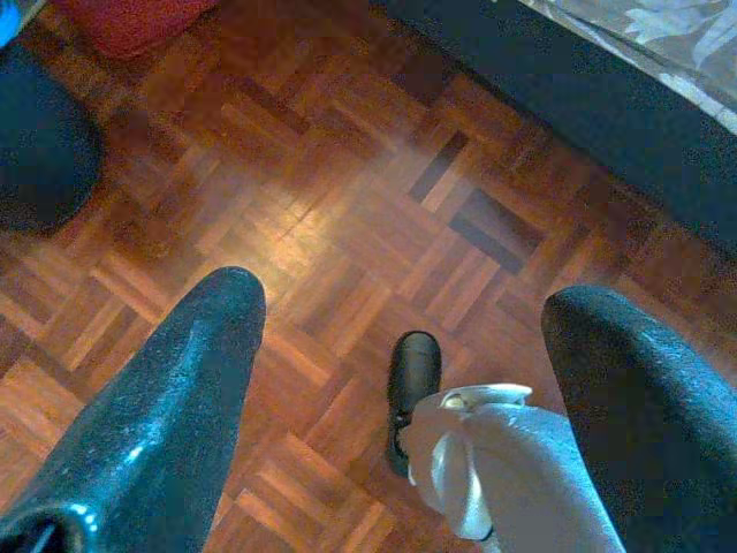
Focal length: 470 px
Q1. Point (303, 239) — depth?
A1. About 0.681 metres

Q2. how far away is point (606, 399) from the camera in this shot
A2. About 0.078 metres

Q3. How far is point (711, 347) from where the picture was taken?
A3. About 0.673 metres

